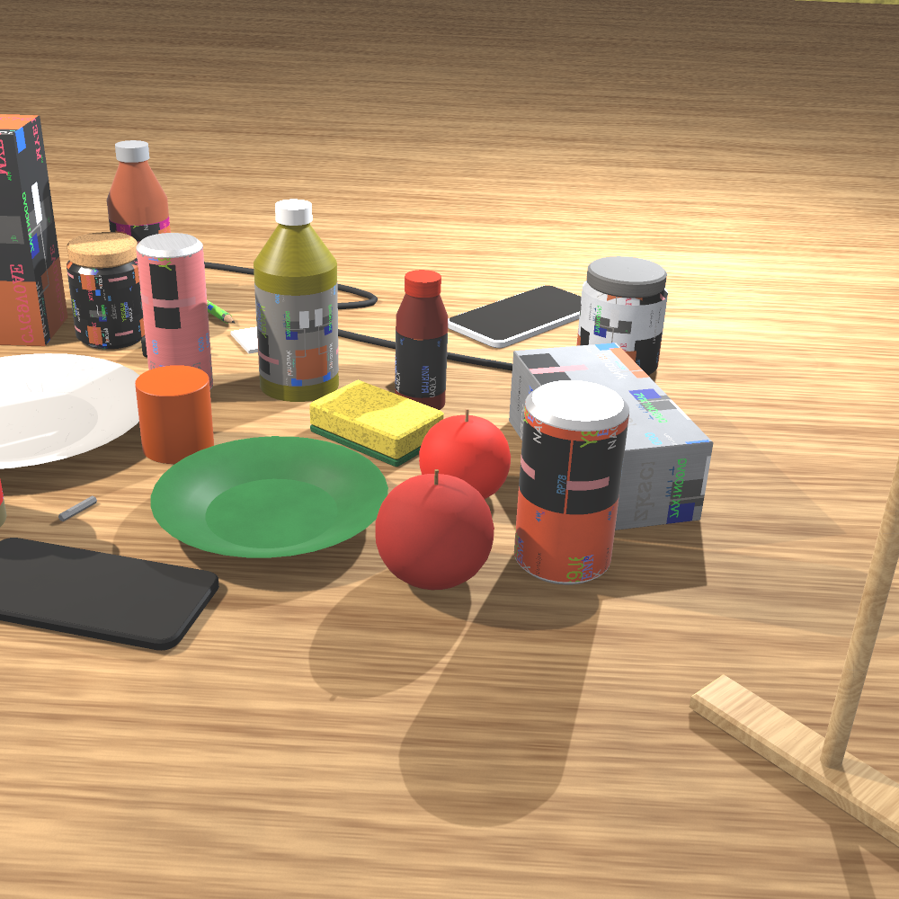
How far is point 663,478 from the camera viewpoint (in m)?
0.788

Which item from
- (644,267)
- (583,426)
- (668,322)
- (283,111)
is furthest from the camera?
(283,111)

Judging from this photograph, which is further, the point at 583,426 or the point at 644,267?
the point at 644,267

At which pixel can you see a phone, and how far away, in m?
(101, 593), 0.700 m

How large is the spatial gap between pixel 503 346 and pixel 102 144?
3.062ft

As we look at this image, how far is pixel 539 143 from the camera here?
1.808m

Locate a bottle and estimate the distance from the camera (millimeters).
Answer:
[422, 341], 918 millimeters

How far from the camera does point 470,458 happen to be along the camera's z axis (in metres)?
0.788

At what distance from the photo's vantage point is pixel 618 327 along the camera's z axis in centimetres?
98.9

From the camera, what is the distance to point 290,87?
2130 millimetres

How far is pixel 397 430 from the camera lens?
2.842ft

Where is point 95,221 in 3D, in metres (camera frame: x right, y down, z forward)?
(-0.436, -0.281, 1.377)

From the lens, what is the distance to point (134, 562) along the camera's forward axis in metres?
0.731

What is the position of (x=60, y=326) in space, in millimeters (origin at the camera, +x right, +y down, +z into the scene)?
(-378, -119, 1088)

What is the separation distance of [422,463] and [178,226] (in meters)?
0.706

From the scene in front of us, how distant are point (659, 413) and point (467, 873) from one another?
396mm

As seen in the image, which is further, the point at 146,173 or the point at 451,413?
the point at 146,173

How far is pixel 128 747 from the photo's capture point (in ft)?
1.955

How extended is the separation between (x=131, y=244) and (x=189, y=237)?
0.126 meters
